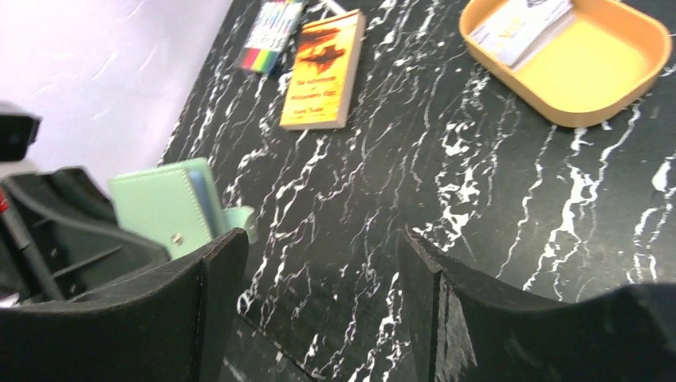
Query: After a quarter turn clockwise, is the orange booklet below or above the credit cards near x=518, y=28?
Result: above
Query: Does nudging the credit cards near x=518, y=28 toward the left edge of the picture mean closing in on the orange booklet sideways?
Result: yes
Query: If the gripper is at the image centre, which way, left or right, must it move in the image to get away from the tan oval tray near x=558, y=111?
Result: left
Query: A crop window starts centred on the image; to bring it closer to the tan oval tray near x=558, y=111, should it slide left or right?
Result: right
